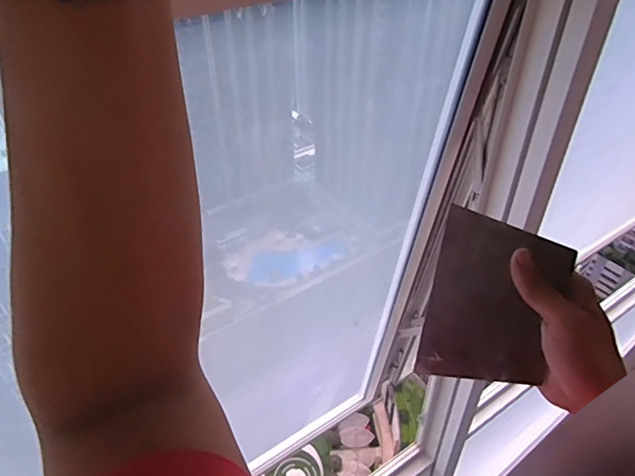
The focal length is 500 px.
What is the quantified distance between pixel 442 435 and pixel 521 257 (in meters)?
0.954

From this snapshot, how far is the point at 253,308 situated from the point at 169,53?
1.232 m

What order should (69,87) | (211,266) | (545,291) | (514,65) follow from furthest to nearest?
(211,266) > (514,65) > (545,291) > (69,87)

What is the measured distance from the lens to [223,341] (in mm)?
1388

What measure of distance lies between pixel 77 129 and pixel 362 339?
1353mm

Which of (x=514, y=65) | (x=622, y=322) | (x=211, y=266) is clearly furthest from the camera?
(x=622, y=322)

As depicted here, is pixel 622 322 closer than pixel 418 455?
No

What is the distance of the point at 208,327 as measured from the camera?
4.381 ft

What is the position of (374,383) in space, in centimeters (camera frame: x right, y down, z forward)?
(14.6, 37.8, 128.8)

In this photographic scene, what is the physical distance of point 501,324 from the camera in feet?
1.285

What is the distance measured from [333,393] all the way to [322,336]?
17.2cm

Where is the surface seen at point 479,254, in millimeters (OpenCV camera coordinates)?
(129, 14, 397)

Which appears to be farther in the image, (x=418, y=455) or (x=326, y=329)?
(x=326, y=329)

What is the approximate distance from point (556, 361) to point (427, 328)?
9.8 cm

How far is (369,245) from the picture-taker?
138.6 centimetres

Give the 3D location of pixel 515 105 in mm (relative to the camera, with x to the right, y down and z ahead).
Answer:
(268, -179, 674)

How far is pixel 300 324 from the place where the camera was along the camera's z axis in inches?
56.52

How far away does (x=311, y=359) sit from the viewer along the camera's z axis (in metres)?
1.434

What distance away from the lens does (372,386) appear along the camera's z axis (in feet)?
4.271

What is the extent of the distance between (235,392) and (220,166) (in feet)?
2.044

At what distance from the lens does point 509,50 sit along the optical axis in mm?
640

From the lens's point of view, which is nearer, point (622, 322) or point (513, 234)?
point (513, 234)

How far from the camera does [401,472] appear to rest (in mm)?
1187
